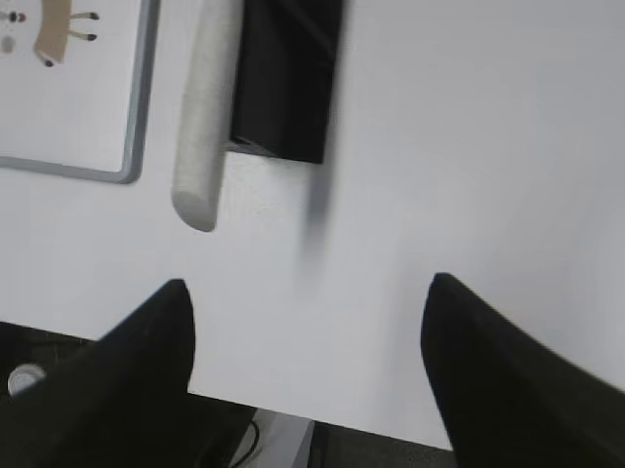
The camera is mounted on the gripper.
(1) Distance between the spot at (295, 72) and the spot at (72, 402) please
(A) 110 millimeters (B) 304 millimeters (C) 505 millimeters (D) 183 millimeters
Solution: B
(2) Check: the spot at (255, 274) nearer than 460 millimeters to camera?
(A) Yes (B) No
Solution: A
(3) The spot at (72, 402) or the spot at (557, 347): which one is farther away from the camera?
(A) the spot at (557, 347) (B) the spot at (72, 402)
Solution: A
(4) What distance separates the spot at (450, 145) from the camera?
(A) 213 millimeters (B) 344 millimeters (C) 132 millimeters
Solution: B
(5) From this vantage point, how far off is the spot at (3, 167)?
(A) 376 millimeters (B) 625 millimeters
Solution: A
